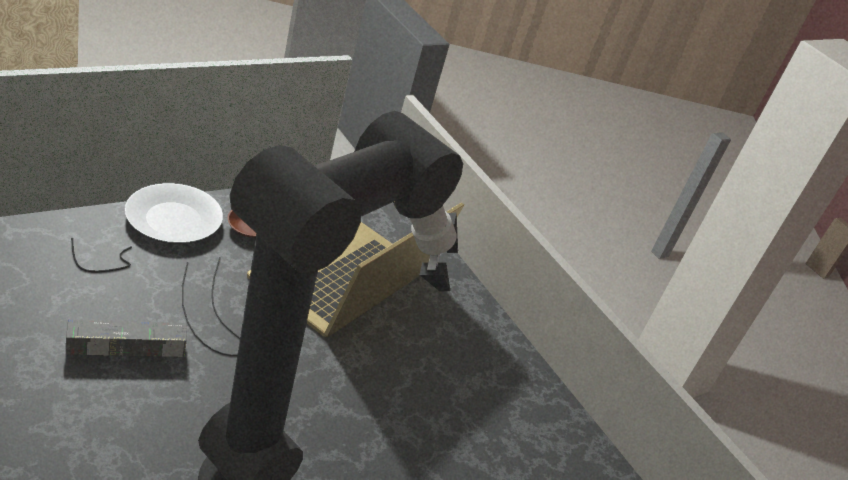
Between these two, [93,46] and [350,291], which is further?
[93,46]

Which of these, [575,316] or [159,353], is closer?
[159,353]

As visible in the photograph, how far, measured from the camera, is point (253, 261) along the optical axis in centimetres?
107.0

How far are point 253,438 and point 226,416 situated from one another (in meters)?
0.07

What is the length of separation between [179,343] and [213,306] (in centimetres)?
14.2

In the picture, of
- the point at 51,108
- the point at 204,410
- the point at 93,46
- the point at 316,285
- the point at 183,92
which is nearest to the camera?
the point at 204,410

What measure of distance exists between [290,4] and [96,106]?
3.06 meters

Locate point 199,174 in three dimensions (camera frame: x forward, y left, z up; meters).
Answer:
(2.247, 0.555, 0.162)

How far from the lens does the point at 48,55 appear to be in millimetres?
3146

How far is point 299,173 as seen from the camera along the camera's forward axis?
1.01 meters

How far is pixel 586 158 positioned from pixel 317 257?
11.480ft

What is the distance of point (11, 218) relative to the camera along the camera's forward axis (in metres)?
1.70

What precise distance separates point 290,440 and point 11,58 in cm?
234.7

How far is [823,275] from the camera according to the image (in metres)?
4.05

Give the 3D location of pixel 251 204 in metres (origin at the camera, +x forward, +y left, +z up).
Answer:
(1.010, 0.192, 0.039)

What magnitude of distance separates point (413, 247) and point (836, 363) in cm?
256.2

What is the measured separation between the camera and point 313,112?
230.6 cm

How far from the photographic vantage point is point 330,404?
1542mm

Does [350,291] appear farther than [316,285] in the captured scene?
No

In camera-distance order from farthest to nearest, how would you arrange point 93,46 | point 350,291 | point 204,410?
point 93,46, point 350,291, point 204,410

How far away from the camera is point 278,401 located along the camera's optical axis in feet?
3.93

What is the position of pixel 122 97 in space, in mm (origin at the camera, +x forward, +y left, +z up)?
(2001, 664, 314)

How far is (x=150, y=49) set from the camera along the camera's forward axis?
4.17m
